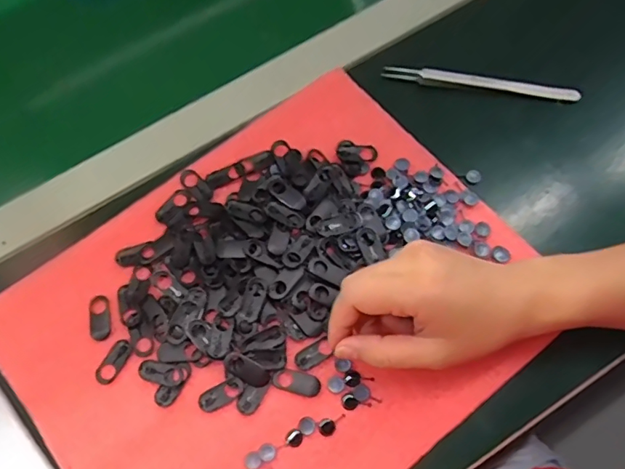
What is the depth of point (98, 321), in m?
0.351
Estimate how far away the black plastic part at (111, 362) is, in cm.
34.4
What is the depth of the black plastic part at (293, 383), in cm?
33.5
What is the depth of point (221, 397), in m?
0.332
